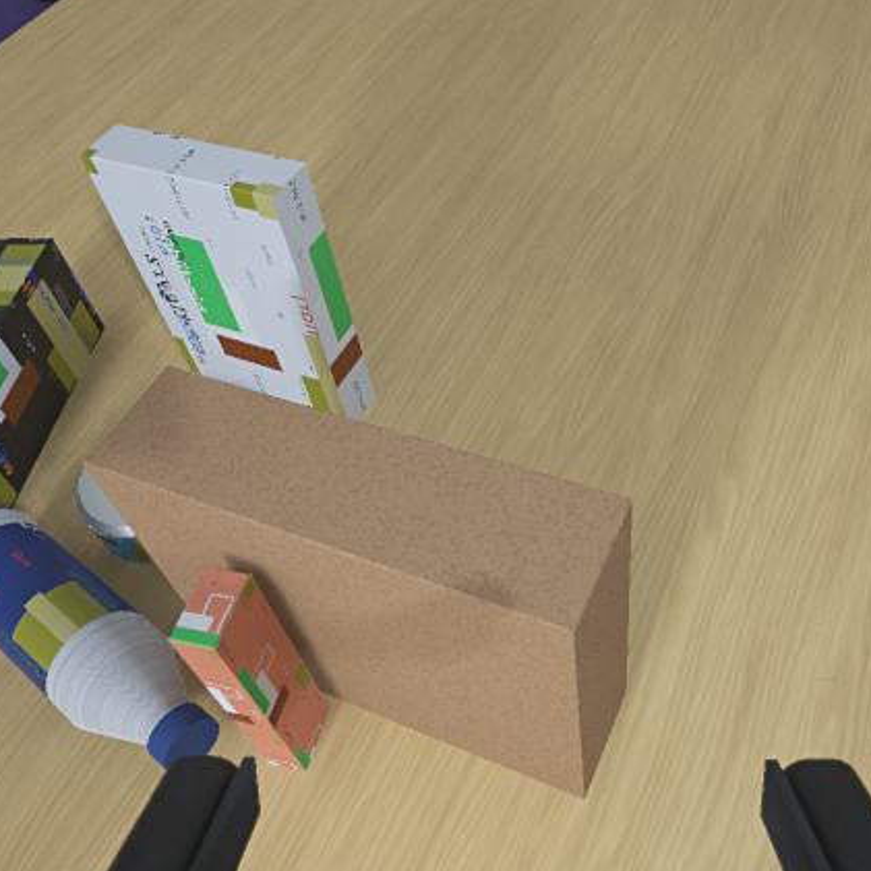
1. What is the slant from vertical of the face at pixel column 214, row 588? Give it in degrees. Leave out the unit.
90
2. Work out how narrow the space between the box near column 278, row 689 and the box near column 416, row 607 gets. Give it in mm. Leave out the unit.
6
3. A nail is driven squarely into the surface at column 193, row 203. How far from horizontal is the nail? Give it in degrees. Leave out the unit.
0
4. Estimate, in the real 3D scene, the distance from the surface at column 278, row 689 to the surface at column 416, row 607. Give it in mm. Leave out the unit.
104
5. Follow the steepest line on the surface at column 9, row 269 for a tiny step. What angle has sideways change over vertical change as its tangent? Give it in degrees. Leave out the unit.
90
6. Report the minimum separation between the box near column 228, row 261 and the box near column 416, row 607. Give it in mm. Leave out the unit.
102
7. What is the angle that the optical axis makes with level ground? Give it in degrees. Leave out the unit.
48
